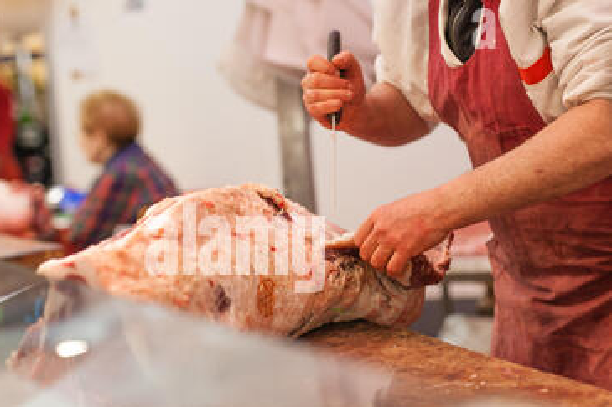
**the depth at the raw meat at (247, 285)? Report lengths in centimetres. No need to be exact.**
The range from the camera to the raw meat at (247, 285) is 158 cm.

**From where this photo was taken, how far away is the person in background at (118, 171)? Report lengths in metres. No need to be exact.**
The range from the camera to the person in background at (118, 171) is 3.19 m.

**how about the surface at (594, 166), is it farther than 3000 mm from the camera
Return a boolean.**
false

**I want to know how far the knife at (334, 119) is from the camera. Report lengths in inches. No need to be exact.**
The distance from the camera to the knife at (334, 119) is 68 in.

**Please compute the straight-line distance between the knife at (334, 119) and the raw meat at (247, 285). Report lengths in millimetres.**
The distance of the knife at (334, 119) from the raw meat at (247, 285) is about 320 mm.

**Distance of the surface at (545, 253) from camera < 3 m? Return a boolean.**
true

